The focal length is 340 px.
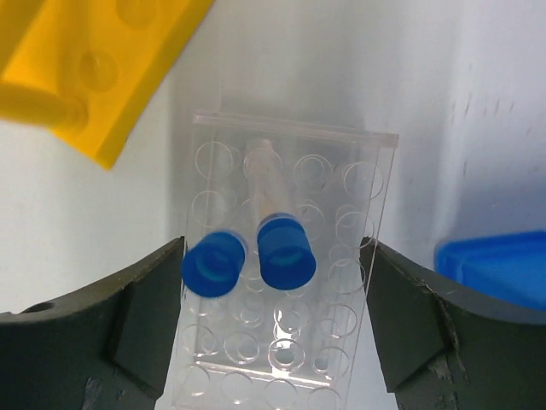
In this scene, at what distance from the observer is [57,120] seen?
0.133 metres

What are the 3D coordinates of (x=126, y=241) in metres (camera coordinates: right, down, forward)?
(-0.076, 0.017, 0.168)

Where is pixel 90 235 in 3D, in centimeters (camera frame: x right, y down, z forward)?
(-9.4, 1.4, 16.7)

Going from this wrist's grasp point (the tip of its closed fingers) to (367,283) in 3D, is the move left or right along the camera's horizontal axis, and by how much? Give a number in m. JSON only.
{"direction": "right", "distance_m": 0.040}

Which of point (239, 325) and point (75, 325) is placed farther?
point (239, 325)

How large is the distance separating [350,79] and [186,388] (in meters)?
0.184

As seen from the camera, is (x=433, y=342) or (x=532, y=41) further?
(x=532, y=41)

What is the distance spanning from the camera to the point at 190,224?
0.540ft

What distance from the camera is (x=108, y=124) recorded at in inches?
5.76

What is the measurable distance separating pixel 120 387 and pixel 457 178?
16.5cm

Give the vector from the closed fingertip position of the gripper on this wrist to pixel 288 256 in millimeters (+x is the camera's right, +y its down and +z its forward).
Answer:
(5, -2, -50)

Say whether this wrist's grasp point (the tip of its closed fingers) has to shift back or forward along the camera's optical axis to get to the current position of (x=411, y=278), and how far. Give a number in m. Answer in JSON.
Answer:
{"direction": "back", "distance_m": 0.053}

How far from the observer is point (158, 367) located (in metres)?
0.113

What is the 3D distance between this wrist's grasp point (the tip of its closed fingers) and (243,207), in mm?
26

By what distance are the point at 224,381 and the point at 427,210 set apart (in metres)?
0.140

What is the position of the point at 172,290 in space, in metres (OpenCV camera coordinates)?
(-0.040, 0.032, 0.128)

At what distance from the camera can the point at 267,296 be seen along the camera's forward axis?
170 millimetres

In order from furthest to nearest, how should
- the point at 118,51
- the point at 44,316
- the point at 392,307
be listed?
the point at 118,51 > the point at 392,307 > the point at 44,316

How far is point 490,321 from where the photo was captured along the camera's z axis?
0.060 meters

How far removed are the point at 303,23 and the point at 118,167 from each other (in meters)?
0.113

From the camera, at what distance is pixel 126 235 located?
0.550ft

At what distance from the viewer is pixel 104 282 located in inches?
3.77

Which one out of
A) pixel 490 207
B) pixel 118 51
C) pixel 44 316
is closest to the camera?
pixel 44 316

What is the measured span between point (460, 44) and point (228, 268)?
0.150m

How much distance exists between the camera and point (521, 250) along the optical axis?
0.156 metres
